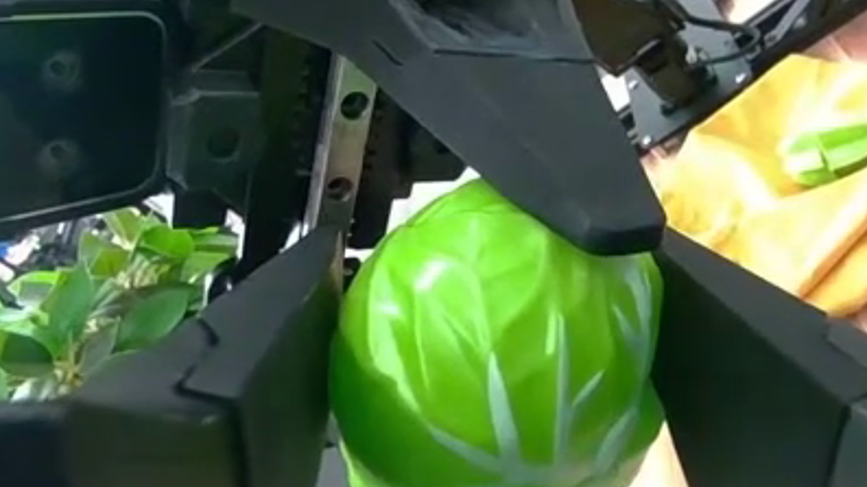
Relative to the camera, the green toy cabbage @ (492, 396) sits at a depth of 3 inches.
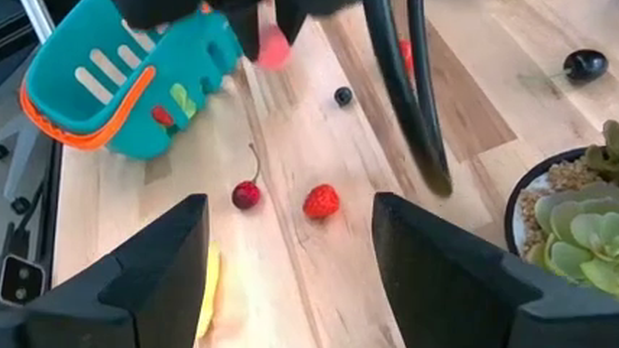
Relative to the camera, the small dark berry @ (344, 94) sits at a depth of 16 inches.
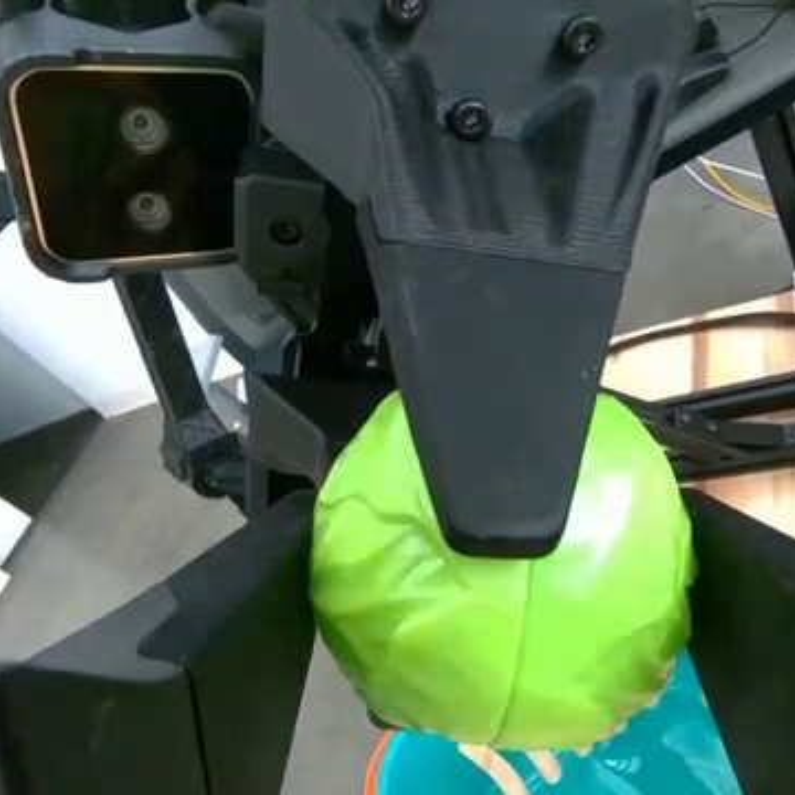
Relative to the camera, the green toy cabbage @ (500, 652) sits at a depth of 3 inches.
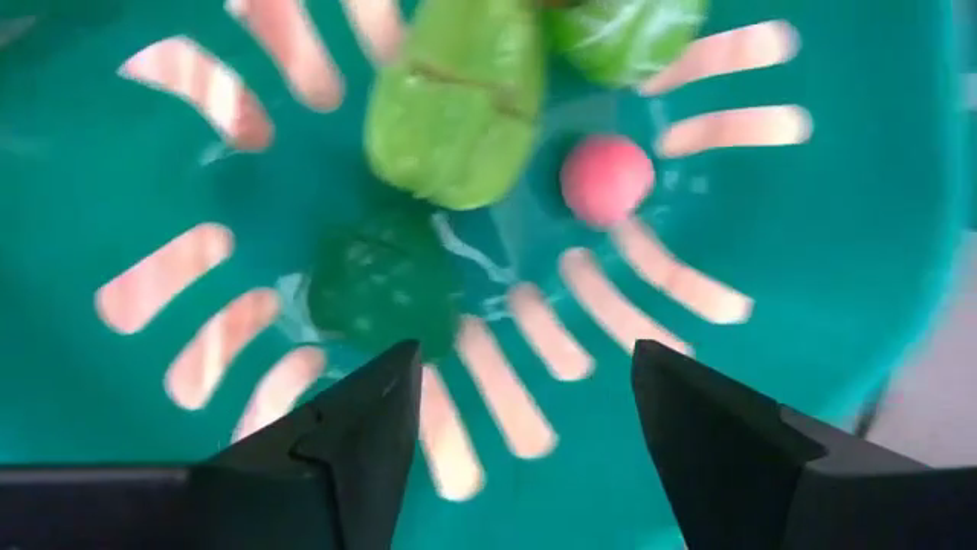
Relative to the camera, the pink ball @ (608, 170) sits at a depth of 7 inches.
